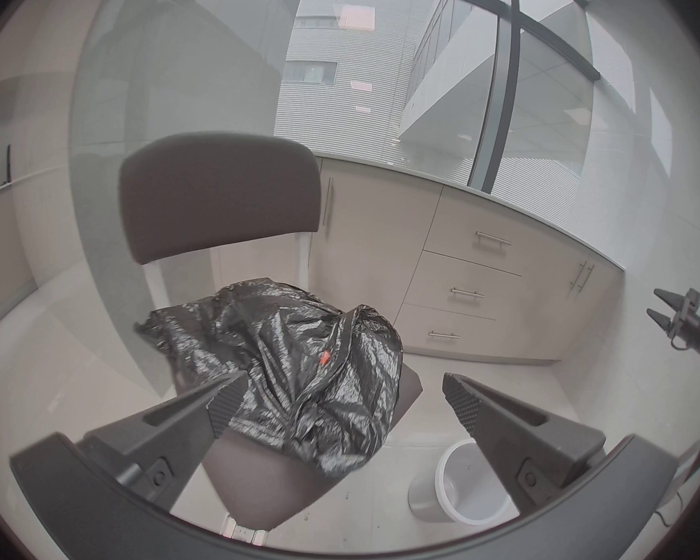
Q1. Depth reading at the point at (474, 158)?
a) 158.1 centimetres b) 93.9 centimetres
A1. b

Q2. Depth reading at the point at (238, 296)?
a) 45.7 centimetres b) 107.4 centimetres c) 70.1 centimetres
A2. a

Q3. Depth reading at the point at (216, 335)?
a) 34.8 centimetres b) 71.6 centimetres
A3. a

Q4. Depth reading at the point at (310, 90)?
a) 49.4 centimetres b) 27.5 centimetres c) 88.6 centimetres d) 15.3 centimetres
A4. c

